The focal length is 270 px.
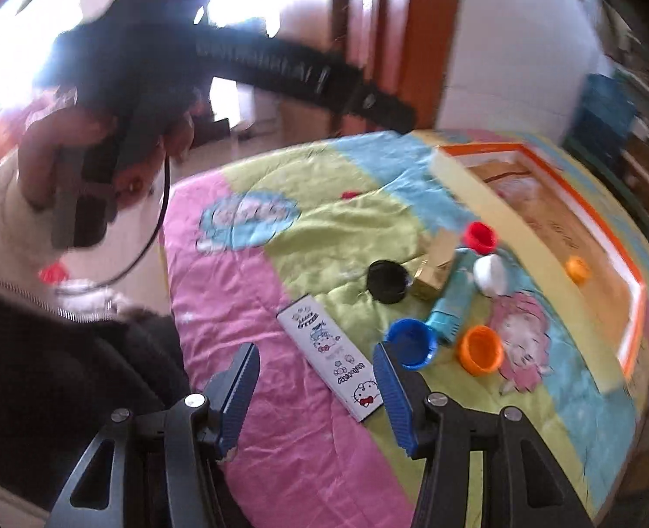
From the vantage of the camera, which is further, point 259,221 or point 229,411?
point 259,221

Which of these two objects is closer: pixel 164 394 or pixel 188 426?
pixel 188 426

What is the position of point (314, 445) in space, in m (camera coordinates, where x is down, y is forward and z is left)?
(0.093, 0.115, 0.005)

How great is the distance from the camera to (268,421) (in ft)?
0.398

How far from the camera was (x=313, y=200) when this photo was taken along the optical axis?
231 mm

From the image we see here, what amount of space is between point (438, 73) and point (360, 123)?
162 millimetres

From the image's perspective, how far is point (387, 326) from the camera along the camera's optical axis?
159mm

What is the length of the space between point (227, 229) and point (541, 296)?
10.83 inches

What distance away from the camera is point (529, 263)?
0.184 m

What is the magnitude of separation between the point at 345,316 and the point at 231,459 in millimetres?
109

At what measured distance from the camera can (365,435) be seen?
11.9cm

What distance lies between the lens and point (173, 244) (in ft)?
0.645

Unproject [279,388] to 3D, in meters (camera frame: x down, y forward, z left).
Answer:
(0.068, 0.134, 0.024)

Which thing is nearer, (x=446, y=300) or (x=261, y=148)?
(x=446, y=300)

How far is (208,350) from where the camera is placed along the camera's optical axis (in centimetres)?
14.3

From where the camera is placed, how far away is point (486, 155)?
0.961ft

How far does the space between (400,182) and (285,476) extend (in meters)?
0.260
